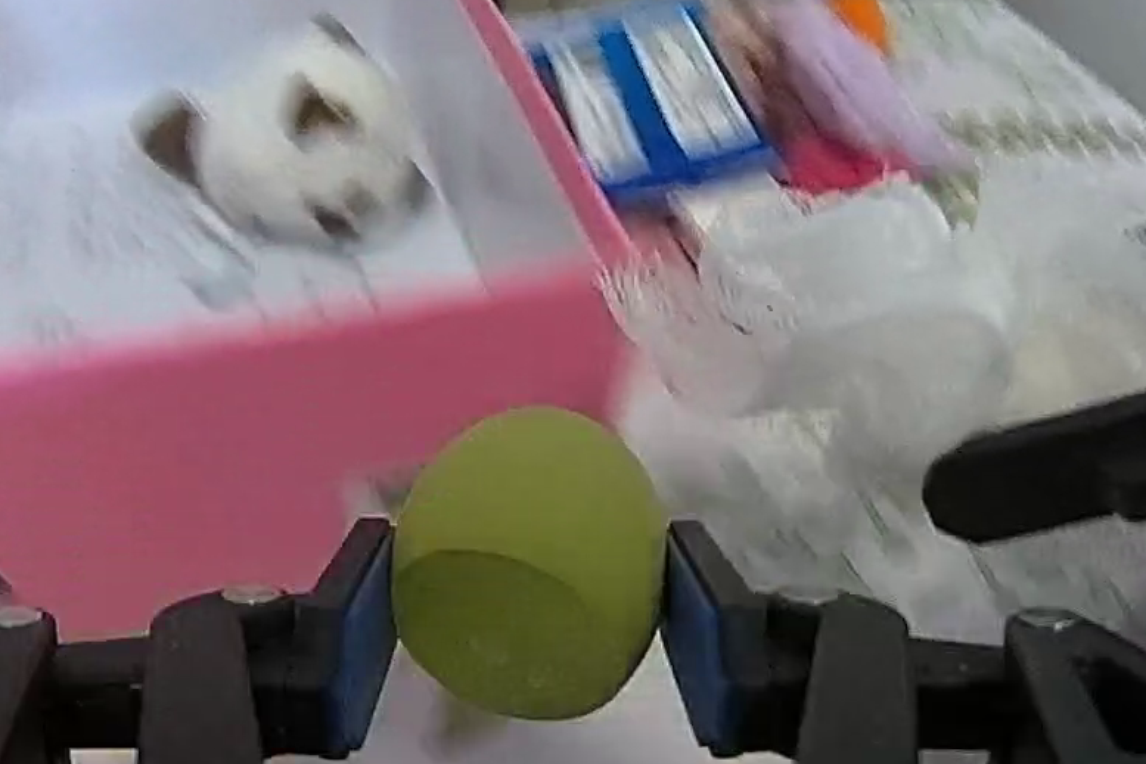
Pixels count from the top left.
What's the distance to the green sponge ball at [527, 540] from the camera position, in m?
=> 0.130 meters.
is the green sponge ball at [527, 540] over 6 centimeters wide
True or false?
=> False.
